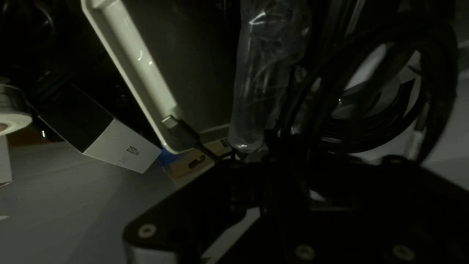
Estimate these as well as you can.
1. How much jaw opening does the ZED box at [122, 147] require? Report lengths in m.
around 0.045 m
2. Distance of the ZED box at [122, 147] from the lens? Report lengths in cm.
around 30.3 cm
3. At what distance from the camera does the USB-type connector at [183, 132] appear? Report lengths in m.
around 0.167 m
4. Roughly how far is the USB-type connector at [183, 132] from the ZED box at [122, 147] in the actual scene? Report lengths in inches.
around 6.6 in
